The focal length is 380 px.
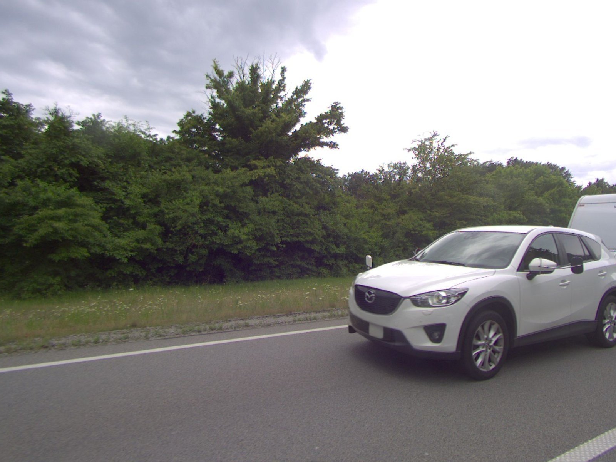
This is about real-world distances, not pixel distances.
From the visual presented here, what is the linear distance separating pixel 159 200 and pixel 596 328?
46.2 feet

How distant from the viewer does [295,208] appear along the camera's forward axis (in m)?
17.4

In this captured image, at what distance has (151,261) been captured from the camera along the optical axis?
48.0 ft

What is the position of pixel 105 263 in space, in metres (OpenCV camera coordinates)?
(-7.33, 1.12, 13.96)

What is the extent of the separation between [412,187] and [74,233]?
19.2 meters

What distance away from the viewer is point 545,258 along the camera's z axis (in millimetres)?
4989

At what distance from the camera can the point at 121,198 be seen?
1503cm

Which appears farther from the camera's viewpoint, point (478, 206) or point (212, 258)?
point (478, 206)

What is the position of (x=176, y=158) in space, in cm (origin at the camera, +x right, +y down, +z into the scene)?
(-647, -345, 1892)

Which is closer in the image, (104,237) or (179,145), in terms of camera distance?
(104,237)

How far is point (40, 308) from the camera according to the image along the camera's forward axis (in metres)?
9.49

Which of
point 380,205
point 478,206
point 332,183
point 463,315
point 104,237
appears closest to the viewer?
point 463,315

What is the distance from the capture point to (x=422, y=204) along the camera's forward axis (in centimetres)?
2550

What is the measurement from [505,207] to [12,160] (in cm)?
3067

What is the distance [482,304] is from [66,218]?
39.2 ft

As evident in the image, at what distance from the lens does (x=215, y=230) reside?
14.9m

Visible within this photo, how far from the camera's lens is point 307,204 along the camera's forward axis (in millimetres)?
18831

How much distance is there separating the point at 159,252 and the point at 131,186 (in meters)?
2.78

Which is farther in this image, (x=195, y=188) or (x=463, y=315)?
(x=195, y=188)

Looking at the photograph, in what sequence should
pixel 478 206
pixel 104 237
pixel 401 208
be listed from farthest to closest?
pixel 478 206
pixel 401 208
pixel 104 237

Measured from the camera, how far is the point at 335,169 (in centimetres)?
2161

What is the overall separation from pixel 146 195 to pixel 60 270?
4349 mm

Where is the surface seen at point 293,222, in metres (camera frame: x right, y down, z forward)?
(-0.68, -0.37, 17.92)
